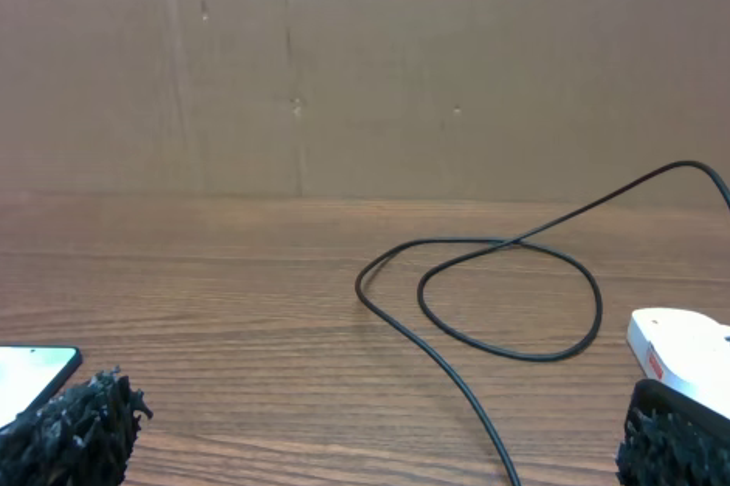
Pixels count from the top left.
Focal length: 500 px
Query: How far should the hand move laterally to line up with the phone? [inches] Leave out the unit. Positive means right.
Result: -10.3
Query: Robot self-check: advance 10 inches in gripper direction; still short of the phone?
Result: No.
